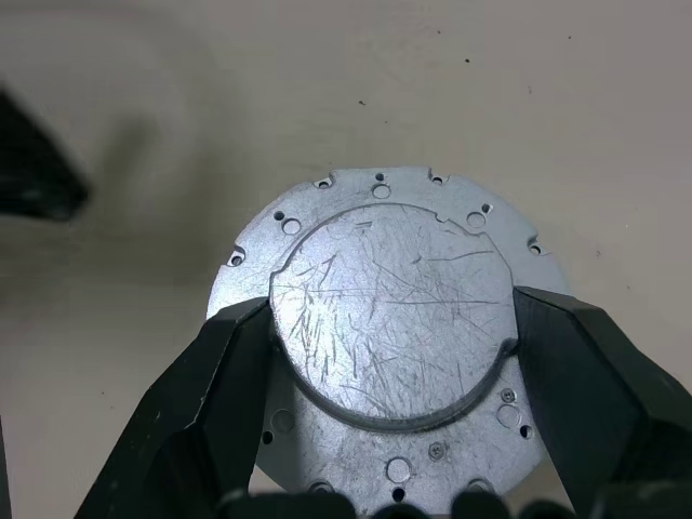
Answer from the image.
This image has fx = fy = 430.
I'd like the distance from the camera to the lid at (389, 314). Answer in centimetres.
about 9.6 cm

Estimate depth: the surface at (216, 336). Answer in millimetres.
about 77 mm

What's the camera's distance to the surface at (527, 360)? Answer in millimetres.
about 91 mm

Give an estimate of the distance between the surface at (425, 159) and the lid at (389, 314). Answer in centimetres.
about 8.9 cm

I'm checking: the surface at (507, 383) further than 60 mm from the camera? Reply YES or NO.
YES

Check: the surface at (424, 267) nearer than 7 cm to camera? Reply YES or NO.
NO

